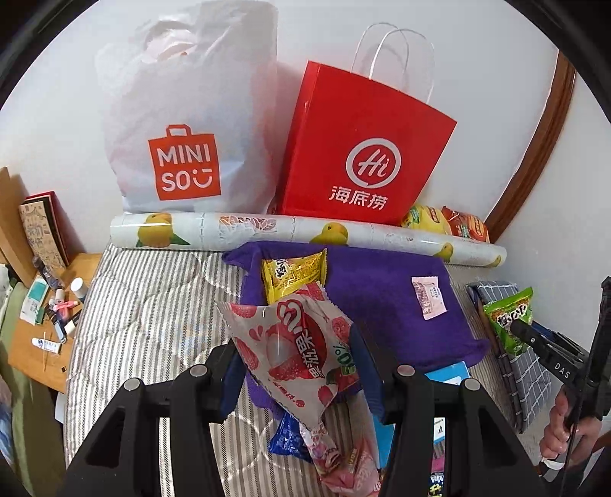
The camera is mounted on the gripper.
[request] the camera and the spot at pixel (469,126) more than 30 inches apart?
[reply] No.
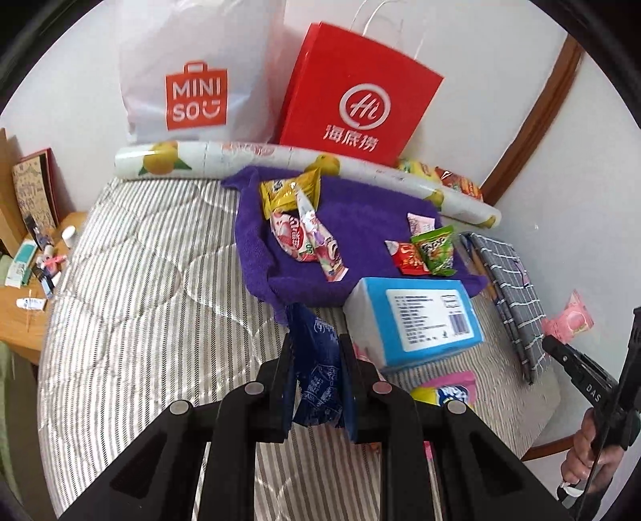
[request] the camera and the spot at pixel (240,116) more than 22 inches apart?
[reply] No.
